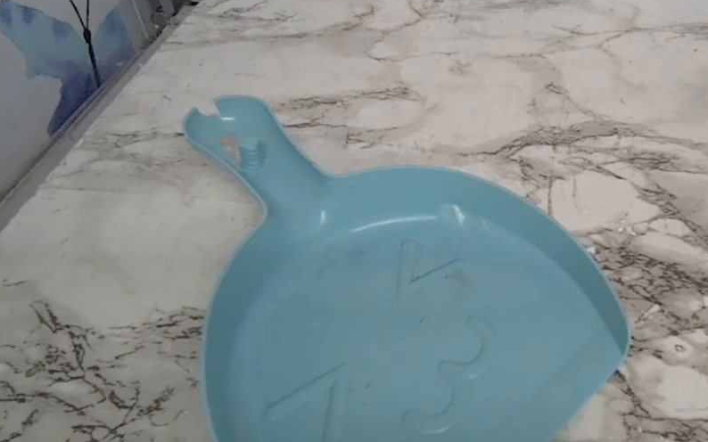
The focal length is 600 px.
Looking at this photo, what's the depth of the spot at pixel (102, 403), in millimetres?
roughly 236 mm
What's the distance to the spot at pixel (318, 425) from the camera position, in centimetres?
roughly 21.0 cm
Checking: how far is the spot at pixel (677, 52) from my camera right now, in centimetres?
roughly 34.5 cm
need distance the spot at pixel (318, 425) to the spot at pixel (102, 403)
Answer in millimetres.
roughly 77 mm
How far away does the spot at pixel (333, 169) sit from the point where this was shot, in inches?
roughly 12.1 in
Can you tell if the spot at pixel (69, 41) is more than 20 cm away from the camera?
yes
